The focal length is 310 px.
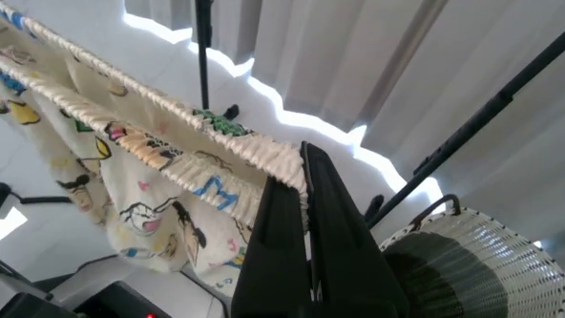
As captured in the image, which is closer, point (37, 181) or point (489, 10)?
point (489, 10)

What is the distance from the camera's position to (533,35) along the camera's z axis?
0.782 metres

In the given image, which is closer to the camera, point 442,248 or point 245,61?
point 442,248

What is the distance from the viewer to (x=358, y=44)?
1055 mm

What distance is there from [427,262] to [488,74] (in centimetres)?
58.2

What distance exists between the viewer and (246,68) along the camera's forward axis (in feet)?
4.779

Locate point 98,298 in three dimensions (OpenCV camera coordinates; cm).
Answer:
(-42.1, 32.0, 68.3)

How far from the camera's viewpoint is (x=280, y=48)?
4.138 feet

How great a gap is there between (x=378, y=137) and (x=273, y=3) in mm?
659

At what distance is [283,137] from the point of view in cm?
133.0

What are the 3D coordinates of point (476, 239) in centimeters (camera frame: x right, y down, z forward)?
(50.4, 20.8, 80.6)

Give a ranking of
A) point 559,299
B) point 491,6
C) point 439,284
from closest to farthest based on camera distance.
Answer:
1. point 559,299
2. point 491,6
3. point 439,284

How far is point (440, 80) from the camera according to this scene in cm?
98.2

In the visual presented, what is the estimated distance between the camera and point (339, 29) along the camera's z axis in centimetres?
105.5

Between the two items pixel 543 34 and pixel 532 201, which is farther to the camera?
pixel 532 201

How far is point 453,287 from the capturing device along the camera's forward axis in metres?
0.937

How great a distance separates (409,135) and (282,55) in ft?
1.962

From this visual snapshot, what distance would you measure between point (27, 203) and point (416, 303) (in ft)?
4.379

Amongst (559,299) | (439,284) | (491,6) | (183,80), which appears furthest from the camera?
(183,80)

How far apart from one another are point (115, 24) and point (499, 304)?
1890 millimetres

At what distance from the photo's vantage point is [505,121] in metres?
0.964

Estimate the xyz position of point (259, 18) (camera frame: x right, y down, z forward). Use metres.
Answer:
(-0.096, -0.578, 1.266)

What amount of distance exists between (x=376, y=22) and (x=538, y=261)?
779 mm
